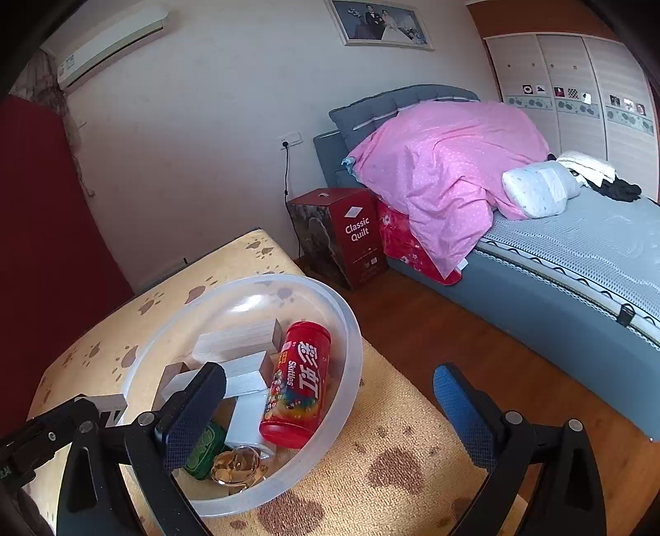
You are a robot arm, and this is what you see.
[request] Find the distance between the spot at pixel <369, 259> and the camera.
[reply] 139 centimetres
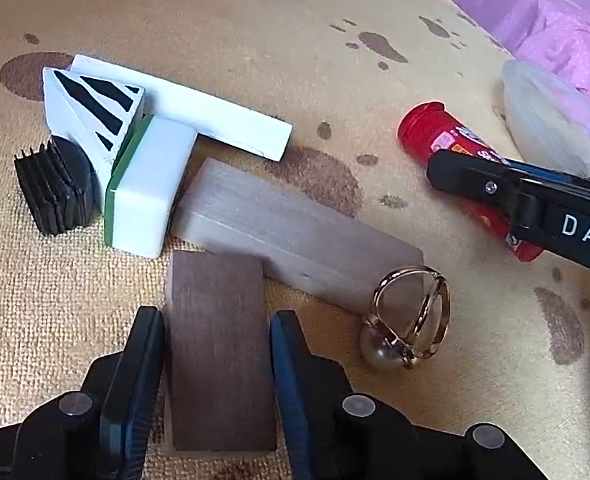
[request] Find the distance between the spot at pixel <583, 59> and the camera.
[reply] 98 centimetres
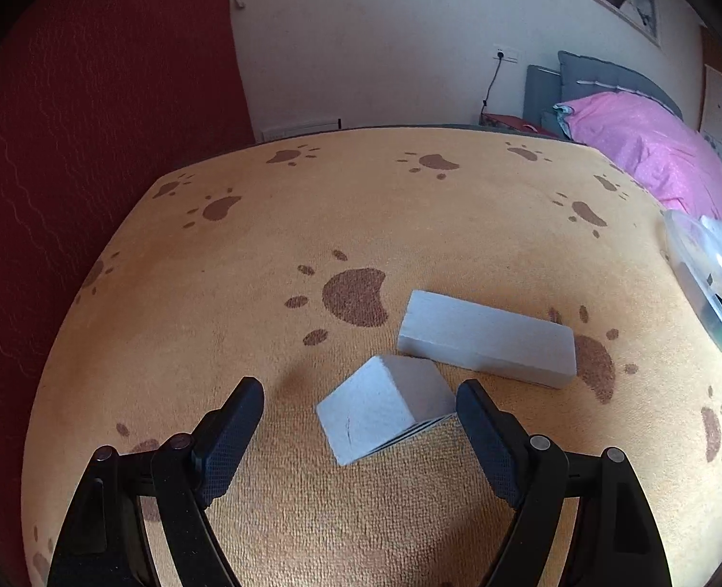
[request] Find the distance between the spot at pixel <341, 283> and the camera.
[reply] 17 centimetres
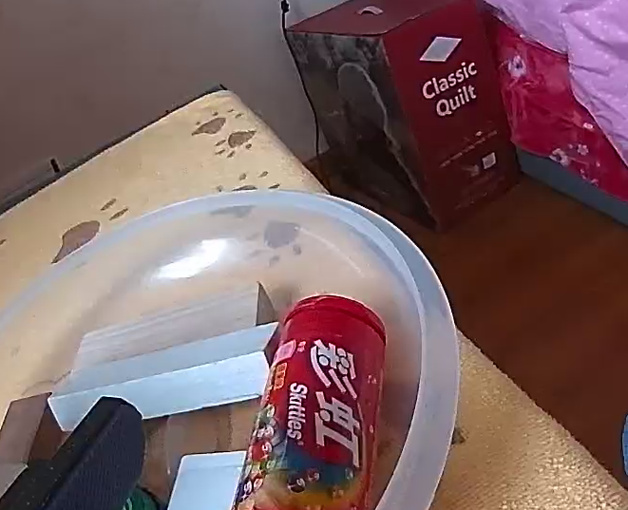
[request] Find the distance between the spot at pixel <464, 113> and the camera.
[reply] 129 centimetres
